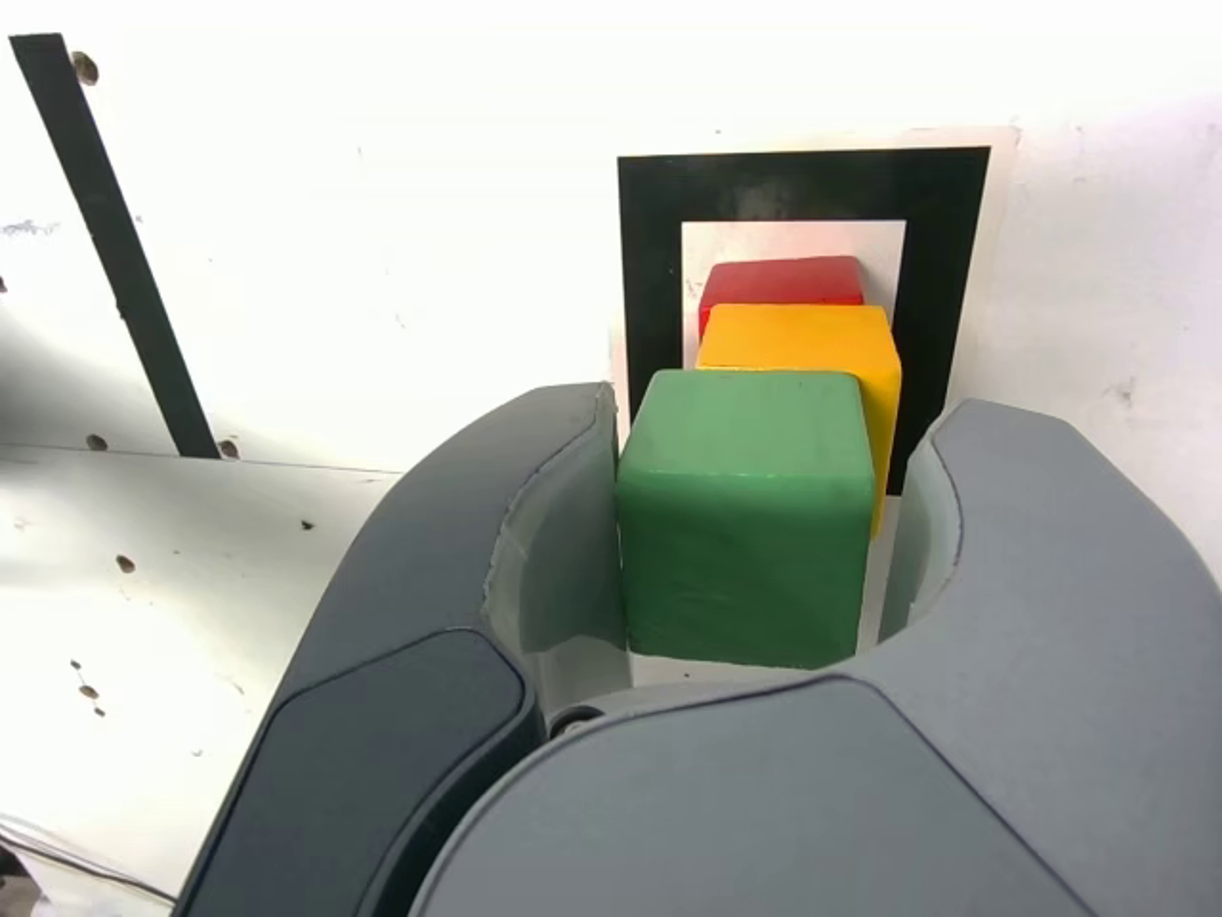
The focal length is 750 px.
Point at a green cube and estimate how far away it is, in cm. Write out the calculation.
Location: (745, 488)
Edges: (618, 514), (870, 521)
Span in the image = sqrt((870 - 618)^2 + (521 - 514)^2) = 252 px
Physical span ≈ 3.7 cm
Depth = focal length * physical span / span in the image = 750 * 3.7 / 252 = 11.0 cm
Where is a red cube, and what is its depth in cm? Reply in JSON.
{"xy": [791, 281], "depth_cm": 19.7}
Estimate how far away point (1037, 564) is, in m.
0.071
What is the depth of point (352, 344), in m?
0.259
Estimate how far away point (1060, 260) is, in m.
0.198
